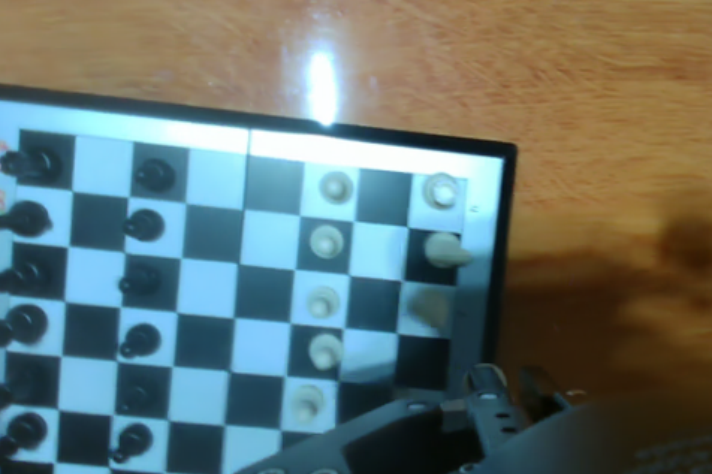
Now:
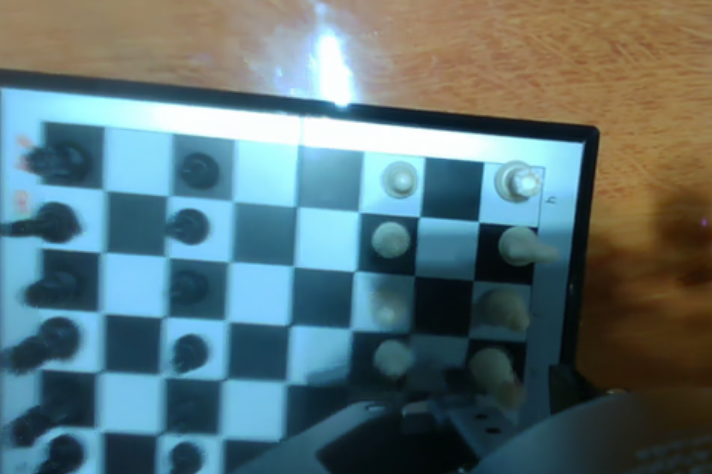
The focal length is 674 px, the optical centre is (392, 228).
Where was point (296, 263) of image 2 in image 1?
[242, 261]
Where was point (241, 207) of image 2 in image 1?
[193, 208]
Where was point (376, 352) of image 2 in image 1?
[311, 344]
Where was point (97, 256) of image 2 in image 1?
[65, 250]
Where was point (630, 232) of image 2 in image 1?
[551, 240]
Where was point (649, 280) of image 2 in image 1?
[569, 285]
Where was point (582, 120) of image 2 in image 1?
[506, 137]
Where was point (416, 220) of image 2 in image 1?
[351, 224]
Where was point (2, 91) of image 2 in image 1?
out of view
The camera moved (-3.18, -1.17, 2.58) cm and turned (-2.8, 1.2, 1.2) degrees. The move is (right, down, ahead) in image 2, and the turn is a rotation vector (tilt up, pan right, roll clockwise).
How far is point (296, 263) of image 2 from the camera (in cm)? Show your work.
Match in image 1: (242, 261)
Lens distortion: small
With the camera's turn undone = (242, 261) rotated by (2.8, -1.2, -1.2) degrees = (228, 231)
Shift in x = 228 − 296 = -68 px
Pixels from centre = 228 − 392 = -164 px
Depth = (focal length × move right − pixels from centre × move ahead) ÷ shift = (674 × (-3.18) − (-164) × 2.58) ÷ (-68) = (-2143.32 − (-423.12)) ÷ (-68) = -1720.2 ÷ (-68) = 25.3 cm
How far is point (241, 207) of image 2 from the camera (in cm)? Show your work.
Match in image 1: (193, 208)
Lens distortion: small
With the camera's turn undone = (193, 208) rotated by (2.8, -1.2, -1.2) degrees = (176, 179)
Shift in x = 176 − 241 = -65 px
Pixels from centre = 176 − 392 = -216 px
Depth = (focal length × move right − pixels from centre × move ahead) ÷ shift = (674 × (-3.18) − (-216) × 2.58) ÷ (-65) = (-2143.32 − (-557.28)) ÷ (-65) = -1586.04 ÷ (-65) = 24.4 cm
